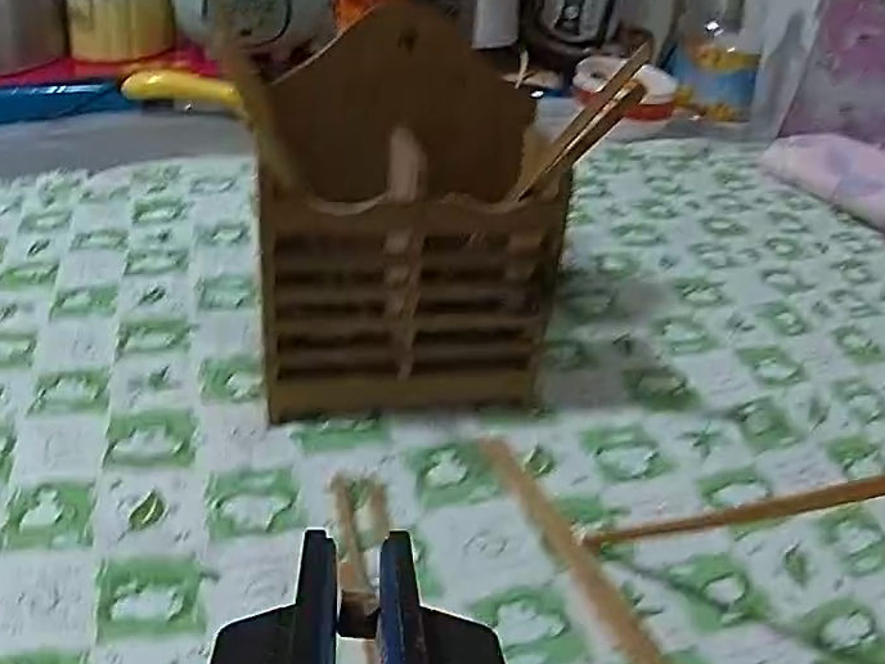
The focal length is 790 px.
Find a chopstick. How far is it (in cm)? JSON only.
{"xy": [657, 529], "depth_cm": 34.1}
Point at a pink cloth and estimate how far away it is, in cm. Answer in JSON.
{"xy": [865, 180], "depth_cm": 66.9}
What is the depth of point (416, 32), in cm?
36.3
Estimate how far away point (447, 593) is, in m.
0.31
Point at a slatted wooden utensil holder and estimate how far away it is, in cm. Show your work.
Location: (407, 286)
Opposite edges: (407, 5), (422, 406)
Apparent size = √((422 − 407)² + (406 − 5)²) = 401 px
Real size ≈ 20.1 cm
Depth = focal length × real size / apparent size = 790 × 20.1 / 401 = 39.6 cm
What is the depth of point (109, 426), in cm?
38.5
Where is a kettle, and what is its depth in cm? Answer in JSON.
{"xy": [14, 30], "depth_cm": 97.7}
